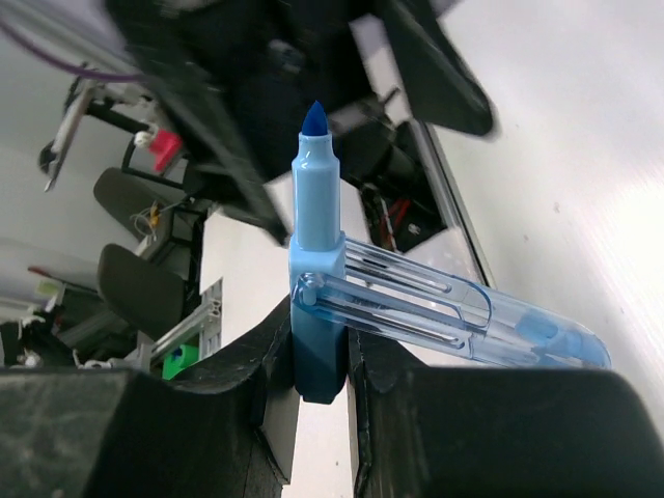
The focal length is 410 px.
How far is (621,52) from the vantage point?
0.397 metres

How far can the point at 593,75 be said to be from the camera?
410 mm

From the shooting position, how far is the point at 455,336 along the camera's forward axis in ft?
0.351

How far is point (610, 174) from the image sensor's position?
1.201 feet

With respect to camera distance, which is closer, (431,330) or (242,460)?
(242,460)

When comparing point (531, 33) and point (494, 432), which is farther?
point (531, 33)

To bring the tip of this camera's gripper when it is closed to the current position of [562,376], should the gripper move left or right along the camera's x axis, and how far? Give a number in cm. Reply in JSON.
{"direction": "right", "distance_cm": 2.5}

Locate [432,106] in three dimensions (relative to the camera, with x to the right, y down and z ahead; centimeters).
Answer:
(4.0, -6.2, 18.0)

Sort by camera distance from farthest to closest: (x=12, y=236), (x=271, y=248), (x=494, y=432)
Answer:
(x=12, y=236) > (x=271, y=248) > (x=494, y=432)

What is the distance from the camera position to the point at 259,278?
0.731 m

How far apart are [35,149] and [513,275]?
278.2 cm

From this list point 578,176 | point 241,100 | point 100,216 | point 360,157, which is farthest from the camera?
point 100,216

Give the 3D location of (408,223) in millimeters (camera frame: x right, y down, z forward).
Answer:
(84, -28, 513)

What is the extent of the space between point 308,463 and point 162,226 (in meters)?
2.296

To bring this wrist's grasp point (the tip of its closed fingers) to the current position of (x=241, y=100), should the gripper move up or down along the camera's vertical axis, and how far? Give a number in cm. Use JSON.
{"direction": "up", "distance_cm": 8.5}

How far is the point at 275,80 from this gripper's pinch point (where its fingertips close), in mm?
107

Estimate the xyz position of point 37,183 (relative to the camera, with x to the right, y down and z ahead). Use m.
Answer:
(-1.778, -0.370, 2.361)

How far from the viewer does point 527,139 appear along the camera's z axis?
17.35 inches

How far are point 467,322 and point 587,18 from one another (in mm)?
484

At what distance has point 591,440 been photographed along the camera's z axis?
3.1 centimetres

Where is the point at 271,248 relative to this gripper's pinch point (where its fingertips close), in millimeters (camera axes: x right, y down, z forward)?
(-120, -15, 590)

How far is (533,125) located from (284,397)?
44.0 centimetres

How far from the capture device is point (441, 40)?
15.6cm

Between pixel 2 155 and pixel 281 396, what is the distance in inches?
114.65

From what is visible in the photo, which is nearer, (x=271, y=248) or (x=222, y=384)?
(x=222, y=384)

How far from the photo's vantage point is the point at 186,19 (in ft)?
0.527

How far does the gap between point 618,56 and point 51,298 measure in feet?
9.746
